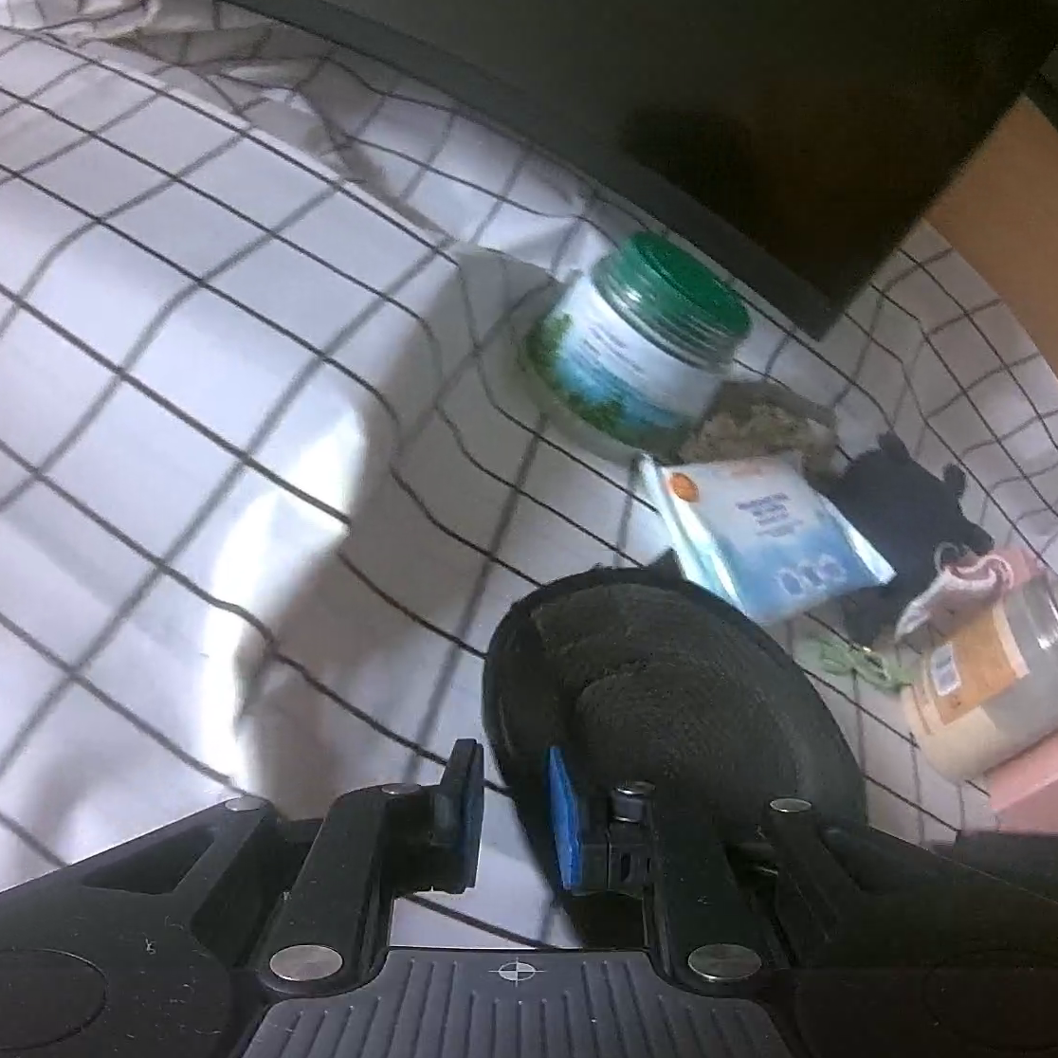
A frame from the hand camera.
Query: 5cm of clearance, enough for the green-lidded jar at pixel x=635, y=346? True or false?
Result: False
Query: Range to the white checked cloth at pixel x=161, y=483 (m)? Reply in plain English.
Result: The camera sees the white checked cloth at pixel x=161, y=483 at a depth of 0.177m.
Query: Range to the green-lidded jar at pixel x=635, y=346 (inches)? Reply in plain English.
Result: Seen from the camera, the green-lidded jar at pixel x=635, y=346 lies at a depth of 10.5in.
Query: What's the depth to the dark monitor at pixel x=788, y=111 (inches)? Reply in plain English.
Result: The camera sees the dark monitor at pixel x=788, y=111 at a depth of 9.5in.
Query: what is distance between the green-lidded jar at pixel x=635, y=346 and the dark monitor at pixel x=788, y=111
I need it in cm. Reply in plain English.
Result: The dark monitor at pixel x=788, y=111 lies at a distance from the green-lidded jar at pixel x=635, y=346 of about 13.5cm.
